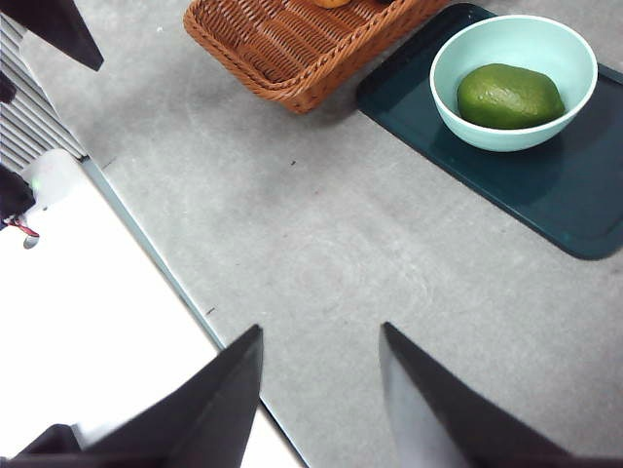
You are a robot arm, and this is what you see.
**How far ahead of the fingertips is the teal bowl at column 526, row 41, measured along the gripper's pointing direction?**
approximately 11.7 in

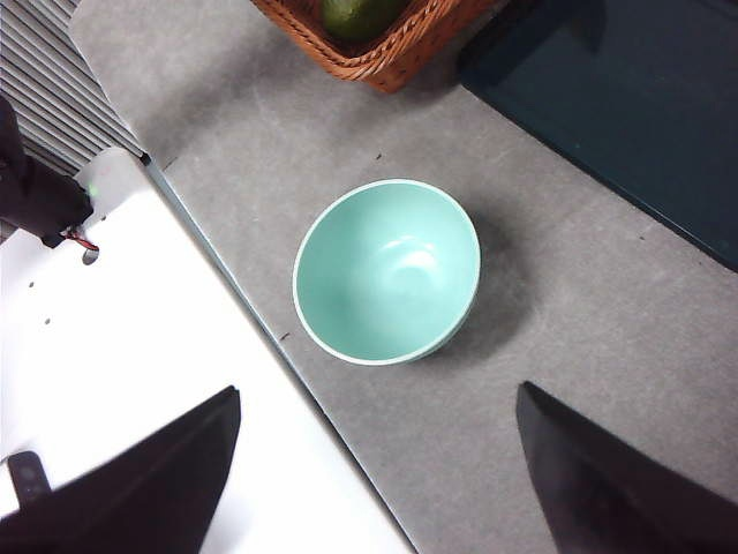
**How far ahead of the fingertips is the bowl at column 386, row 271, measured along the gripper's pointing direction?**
approximately 9.6 in

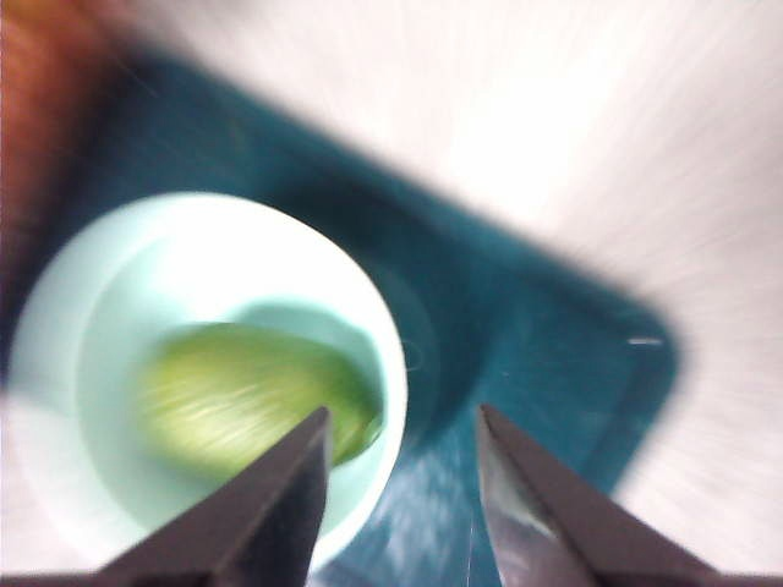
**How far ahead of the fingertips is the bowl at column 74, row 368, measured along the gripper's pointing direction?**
approximately 2.3 in

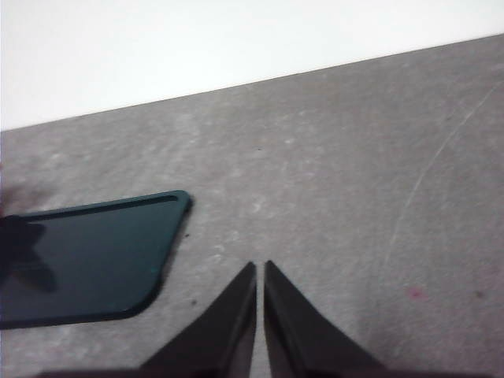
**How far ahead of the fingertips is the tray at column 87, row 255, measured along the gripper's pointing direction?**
approximately 7.7 in

